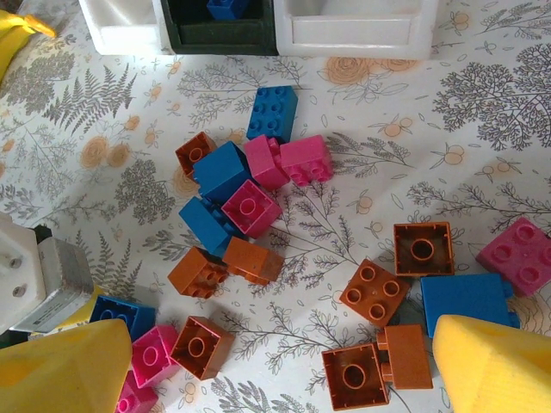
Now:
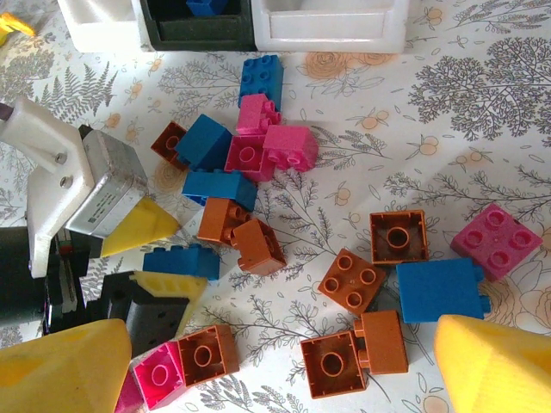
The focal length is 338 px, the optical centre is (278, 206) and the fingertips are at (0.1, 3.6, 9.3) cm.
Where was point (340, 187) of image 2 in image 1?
[362, 195]
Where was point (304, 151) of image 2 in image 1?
[324, 161]
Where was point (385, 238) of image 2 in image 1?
[409, 250]
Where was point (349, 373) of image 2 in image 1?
[371, 386]
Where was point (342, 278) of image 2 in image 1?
[364, 289]
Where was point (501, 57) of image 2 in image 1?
[531, 64]
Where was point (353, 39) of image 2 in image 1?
[377, 45]
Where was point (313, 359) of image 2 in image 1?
[334, 370]
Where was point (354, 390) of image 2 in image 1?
[376, 403]
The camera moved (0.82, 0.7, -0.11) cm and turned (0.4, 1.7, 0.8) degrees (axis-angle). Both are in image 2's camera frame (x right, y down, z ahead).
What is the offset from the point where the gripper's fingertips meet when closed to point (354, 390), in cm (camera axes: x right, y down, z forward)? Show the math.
Same point in image 1: (376, 403)
Lens distortion: small, but the parallax is too slight for a reliable depth
Depth by eye ≈ 18.1 cm
Right of the camera = (x − centre x) × depth ÷ focal length = (354 − 278) × 18.1 ÷ 338 = 4.1 cm
Down from the camera = (y − centre y) × depth ÷ focal length = (390 − 206) × 18.1 ÷ 338 = 9.9 cm
Offset = (right, down, depth) − fingertips = (4.1, 9.9, 18.1) − (0.1, 3.6, 9.3) = (4.0, 6.3, 8.8) cm
Between the fingers? no
